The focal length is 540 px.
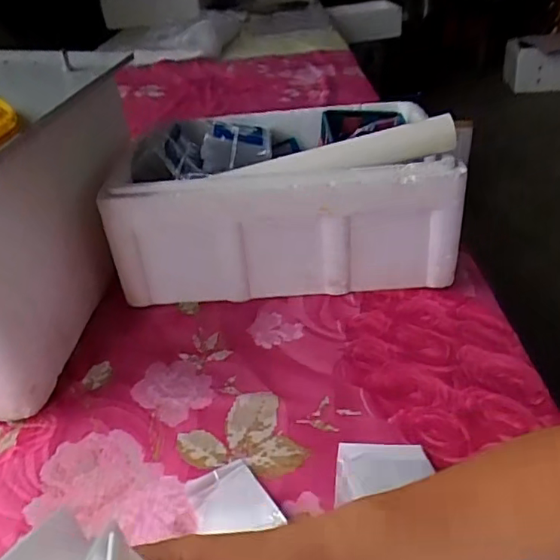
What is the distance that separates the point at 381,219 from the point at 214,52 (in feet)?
5.003

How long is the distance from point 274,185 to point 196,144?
193 millimetres

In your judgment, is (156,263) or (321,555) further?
(156,263)

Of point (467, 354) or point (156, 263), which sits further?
point (156, 263)

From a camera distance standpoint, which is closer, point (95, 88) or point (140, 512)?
point (140, 512)

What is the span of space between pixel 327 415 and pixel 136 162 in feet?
1.210

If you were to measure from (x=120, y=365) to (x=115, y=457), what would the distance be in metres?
0.116

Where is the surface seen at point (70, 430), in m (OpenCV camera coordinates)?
(-0.197, 0.141, 0.511)

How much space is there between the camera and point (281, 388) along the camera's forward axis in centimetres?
53.9

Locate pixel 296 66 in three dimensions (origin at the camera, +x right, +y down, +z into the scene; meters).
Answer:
(0.052, -0.658, 1.677)

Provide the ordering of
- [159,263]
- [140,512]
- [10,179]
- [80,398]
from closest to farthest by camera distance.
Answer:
[140,512], [10,179], [80,398], [159,263]

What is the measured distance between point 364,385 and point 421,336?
0.313 feet

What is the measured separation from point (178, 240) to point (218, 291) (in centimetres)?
8.3

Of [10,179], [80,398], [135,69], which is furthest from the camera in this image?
[135,69]

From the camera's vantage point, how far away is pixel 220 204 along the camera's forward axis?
57.0 cm

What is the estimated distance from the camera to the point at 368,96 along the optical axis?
1.526 meters

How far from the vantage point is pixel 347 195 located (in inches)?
22.35

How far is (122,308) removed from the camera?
641 millimetres

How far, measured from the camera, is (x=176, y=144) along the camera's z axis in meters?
0.692

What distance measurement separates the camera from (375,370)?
55.1 cm

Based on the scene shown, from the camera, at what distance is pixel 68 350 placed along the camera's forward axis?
576mm

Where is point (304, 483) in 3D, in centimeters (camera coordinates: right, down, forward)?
(2.0, 16.9, 45.0)

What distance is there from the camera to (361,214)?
0.578 meters
